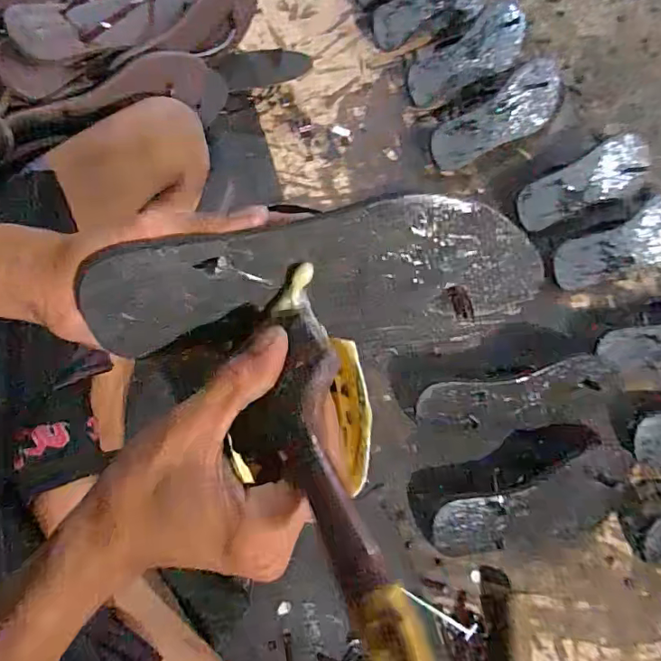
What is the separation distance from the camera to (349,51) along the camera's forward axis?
0.769 m

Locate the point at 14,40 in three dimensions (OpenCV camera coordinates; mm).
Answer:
(-357, -328, 510)

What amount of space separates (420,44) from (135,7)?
44.1 centimetres

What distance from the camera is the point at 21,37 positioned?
1.679 ft

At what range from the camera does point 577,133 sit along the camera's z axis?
0.844 metres

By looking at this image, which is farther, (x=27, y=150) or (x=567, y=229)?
(x=567, y=229)

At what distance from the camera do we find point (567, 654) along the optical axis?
581mm

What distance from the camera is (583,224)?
73.7 cm

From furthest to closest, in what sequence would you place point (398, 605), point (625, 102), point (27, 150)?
point (625, 102)
point (27, 150)
point (398, 605)

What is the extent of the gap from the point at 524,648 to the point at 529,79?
0.721 meters

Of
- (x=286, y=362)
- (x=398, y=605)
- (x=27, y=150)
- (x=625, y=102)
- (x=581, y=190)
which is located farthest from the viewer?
(x=625, y=102)

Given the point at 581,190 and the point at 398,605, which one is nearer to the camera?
the point at 398,605

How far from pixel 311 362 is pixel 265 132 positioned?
560 millimetres

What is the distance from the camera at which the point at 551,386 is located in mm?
620

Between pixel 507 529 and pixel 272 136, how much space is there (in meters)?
0.581

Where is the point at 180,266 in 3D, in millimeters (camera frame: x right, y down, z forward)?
(-79, -34, 255)

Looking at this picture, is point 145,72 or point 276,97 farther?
point 276,97

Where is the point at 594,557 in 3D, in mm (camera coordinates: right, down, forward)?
(289, 249, 619)

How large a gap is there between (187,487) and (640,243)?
0.721 m

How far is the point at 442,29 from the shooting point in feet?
2.553

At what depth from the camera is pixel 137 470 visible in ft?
0.792

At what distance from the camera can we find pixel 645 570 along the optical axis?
62.4 centimetres

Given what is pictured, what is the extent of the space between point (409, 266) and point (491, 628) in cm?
46.9
